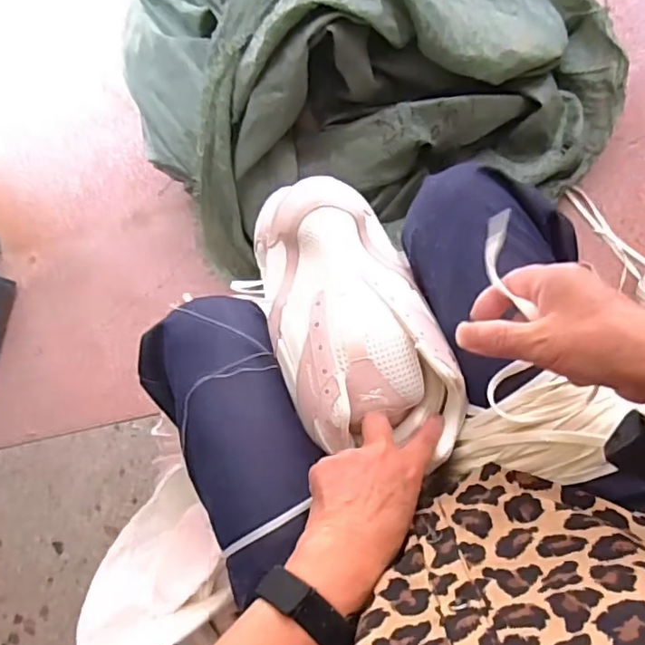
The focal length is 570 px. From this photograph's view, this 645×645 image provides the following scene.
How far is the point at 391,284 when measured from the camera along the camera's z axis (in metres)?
0.46

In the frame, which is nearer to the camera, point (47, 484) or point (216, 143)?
point (216, 143)

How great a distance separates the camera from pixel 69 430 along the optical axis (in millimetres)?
1006

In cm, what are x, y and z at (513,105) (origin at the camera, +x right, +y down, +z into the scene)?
(26.4, -28.6, 80.5)

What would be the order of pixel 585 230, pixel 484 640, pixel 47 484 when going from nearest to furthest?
pixel 484 640 → pixel 585 230 → pixel 47 484

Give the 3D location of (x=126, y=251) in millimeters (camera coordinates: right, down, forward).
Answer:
(-321, -107, 1027)

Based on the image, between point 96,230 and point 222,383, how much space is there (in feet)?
2.27

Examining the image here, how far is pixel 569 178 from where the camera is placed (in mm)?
861

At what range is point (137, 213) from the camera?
3.385 ft

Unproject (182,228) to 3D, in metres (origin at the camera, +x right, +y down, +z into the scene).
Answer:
(-0.223, -0.142, 1.003)

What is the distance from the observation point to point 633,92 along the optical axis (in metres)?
0.91

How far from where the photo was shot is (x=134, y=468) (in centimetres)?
94.0

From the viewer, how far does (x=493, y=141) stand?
2.808ft

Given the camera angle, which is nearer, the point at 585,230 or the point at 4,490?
the point at 585,230

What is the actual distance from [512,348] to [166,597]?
0.45 meters

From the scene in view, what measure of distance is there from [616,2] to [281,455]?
0.91 metres

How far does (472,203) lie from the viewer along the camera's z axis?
45.1 cm

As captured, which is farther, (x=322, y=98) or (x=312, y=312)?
(x=322, y=98)

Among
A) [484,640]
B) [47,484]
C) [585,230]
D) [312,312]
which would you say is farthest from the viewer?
[47,484]

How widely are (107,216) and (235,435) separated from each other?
70.8 centimetres

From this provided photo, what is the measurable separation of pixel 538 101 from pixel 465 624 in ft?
2.42

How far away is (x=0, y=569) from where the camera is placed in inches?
37.62

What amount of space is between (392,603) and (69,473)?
80.1 cm
